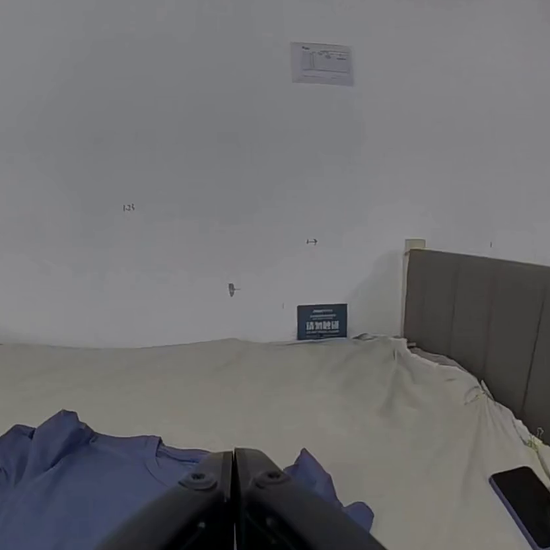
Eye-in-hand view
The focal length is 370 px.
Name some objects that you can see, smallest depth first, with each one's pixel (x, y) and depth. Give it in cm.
- white paper notice: [320, 63]; 114.1 cm
- dark blue sign: [326, 321]; 127.9 cm

